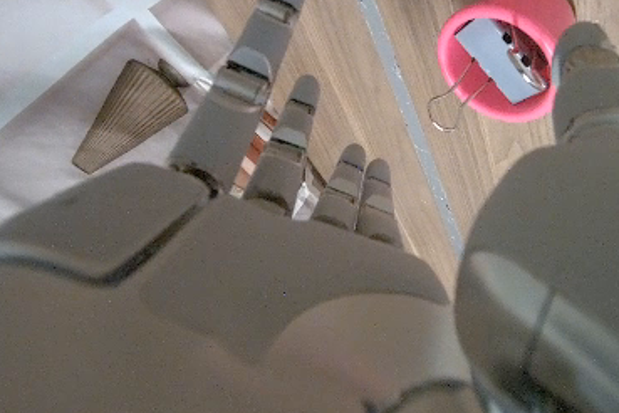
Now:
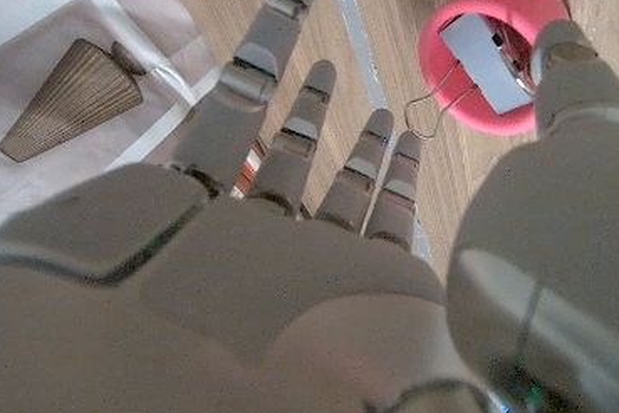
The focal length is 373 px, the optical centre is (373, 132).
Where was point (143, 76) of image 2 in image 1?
[187, 88]
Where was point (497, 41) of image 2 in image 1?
[507, 39]
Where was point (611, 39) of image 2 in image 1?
[613, 28]
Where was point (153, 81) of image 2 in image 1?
[196, 92]
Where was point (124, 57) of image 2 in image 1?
[170, 73]
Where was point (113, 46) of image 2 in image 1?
[159, 63]
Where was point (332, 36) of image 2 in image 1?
[357, 39]
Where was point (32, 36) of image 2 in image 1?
[92, 61]
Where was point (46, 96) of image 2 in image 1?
[107, 113]
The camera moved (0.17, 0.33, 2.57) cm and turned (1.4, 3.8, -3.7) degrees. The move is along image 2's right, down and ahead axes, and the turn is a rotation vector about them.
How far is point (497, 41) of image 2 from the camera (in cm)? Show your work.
Match in image 1: (507, 39)
Lens distortion: small, but non-square pixels can throw off triangulation
Depth ≈ 16.8 cm
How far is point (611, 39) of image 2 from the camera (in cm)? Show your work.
Match in image 1: (613, 28)
Lens distortion: small, but non-square pixels can throw off triangulation
Depth ≈ 17.4 cm
